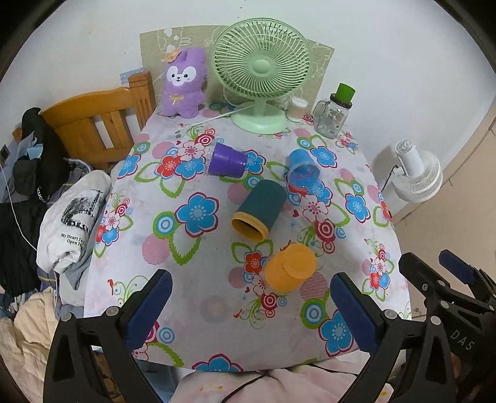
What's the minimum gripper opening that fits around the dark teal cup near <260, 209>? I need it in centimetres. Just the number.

6.5

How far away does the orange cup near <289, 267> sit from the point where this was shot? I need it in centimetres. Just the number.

24.7

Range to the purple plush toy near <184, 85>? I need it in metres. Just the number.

0.423

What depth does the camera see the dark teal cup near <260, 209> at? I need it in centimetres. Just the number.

31.8

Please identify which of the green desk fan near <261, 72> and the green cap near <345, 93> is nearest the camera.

green desk fan

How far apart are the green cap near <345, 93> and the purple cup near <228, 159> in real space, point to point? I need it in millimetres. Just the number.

403

